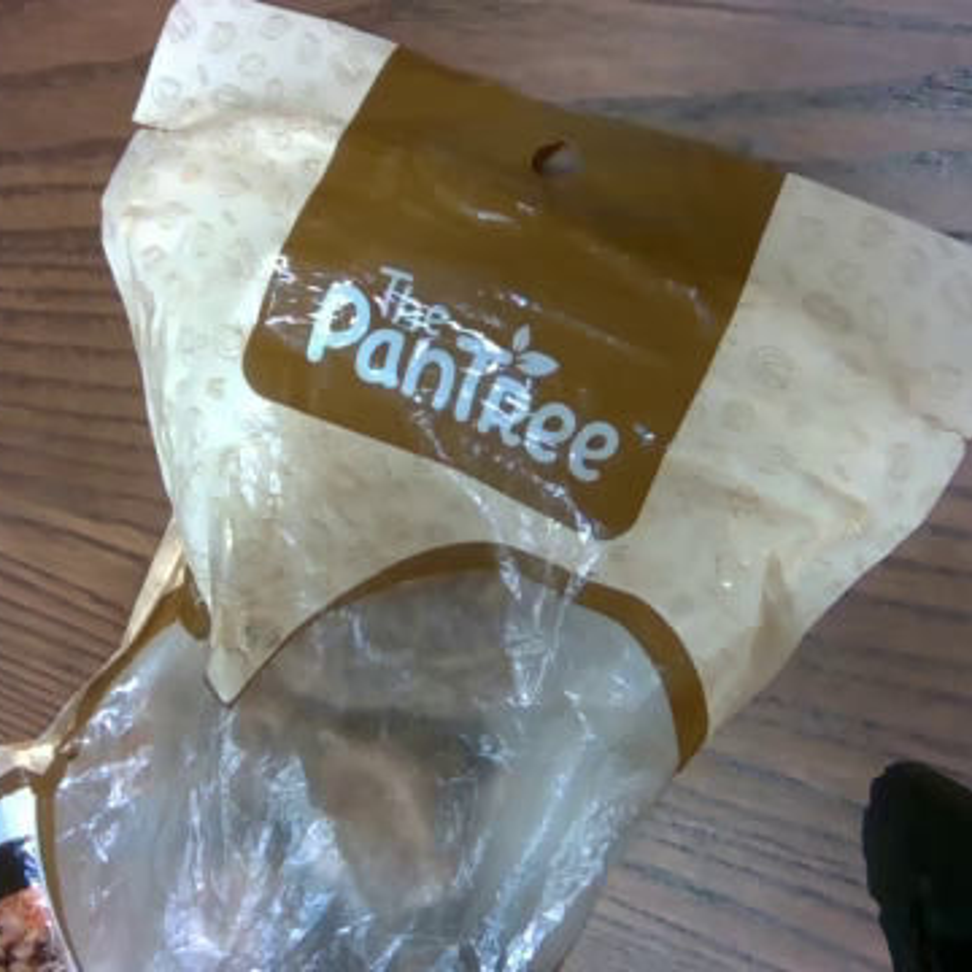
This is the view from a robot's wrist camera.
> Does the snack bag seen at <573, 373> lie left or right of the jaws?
right
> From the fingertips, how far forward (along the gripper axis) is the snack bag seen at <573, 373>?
2.4 inches
